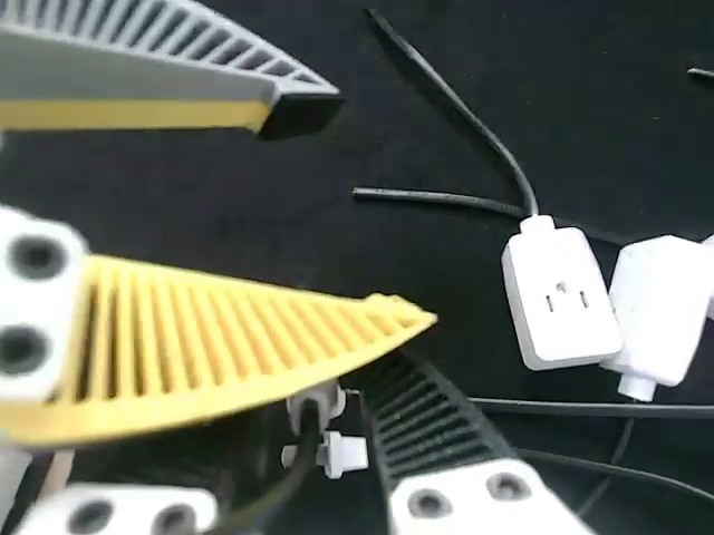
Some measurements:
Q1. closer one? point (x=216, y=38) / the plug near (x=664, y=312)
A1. point (x=216, y=38)

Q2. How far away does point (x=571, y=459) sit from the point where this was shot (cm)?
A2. about 18.3 cm

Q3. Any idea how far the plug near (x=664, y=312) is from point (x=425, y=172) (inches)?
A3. about 4.1 in

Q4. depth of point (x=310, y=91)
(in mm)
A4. about 104 mm

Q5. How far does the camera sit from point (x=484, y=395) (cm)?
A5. about 19.2 cm

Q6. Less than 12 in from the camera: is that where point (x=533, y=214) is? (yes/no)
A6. yes

